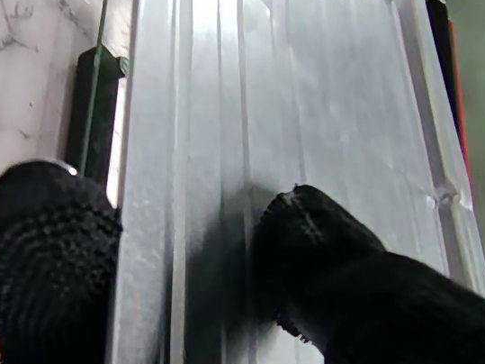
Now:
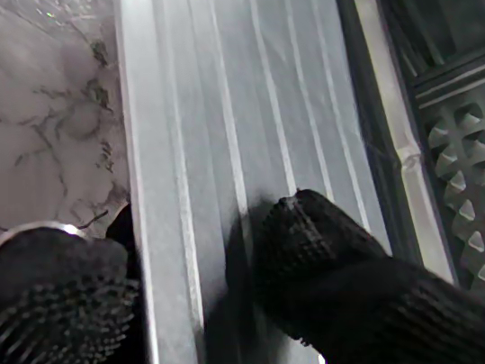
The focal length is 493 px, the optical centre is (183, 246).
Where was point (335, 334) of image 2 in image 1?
on the gripper
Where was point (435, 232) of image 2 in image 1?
hidden
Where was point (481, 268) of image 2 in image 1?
hidden
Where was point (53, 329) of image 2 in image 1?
on the gripper
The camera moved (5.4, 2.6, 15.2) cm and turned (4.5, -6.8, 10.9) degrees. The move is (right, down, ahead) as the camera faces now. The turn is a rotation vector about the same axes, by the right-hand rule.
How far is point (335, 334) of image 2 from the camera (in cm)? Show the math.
Same point in image 1: it moves with the camera, so can't triangulate
Estimated depth: about 7.6 cm
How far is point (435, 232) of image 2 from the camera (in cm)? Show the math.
Same point in image 1: hidden, so can't triangulate
Estimated depth: about 19.1 cm
